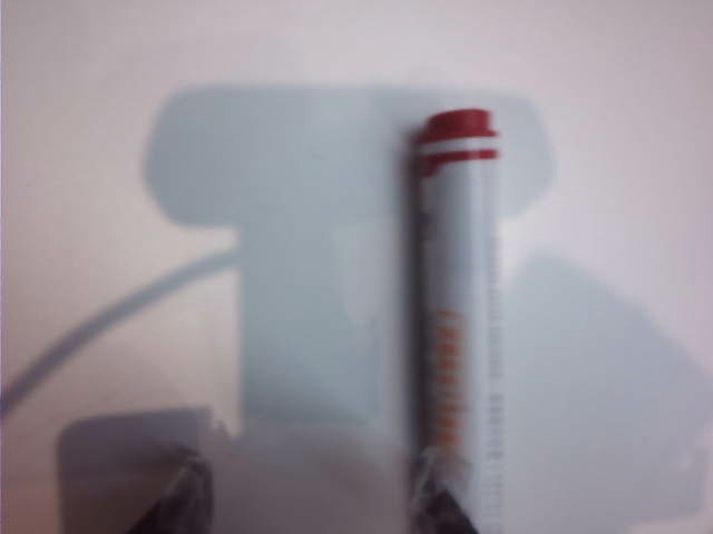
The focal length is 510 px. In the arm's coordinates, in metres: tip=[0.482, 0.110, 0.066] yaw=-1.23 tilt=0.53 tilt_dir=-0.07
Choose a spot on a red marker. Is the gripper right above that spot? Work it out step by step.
Red marker: at (457, 312)
Where the gripper would land: (302, 417)
Error right in the picture: about 0.031 m
Error up in the picture: about 0.026 m
Picture right, in the arm's axes = (cos(yaw), sin(yaw)) = (cos(-1.23), sin(-1.23)) = (0.334, -0.942)
Picture up, in the arm's axes = (-sin(yaw), cos(yaw)) = (0.942, 0.334)
Move = error right * picture right + error up * picture up = 0.031 * (0.334, -0.942) + 0.026 * (0.942, 0.334) = (0.035, -0.021) m
New position = tip + move = (0.482, 0.110) + (0.035, -0.021) = (0.517, 0.089) m
Distance to move = sqrt(0.035^2 + (-0.021)^2) = 0.041 m
Lined up (within 0.02 m)? 0.041 >= 0.02, so no
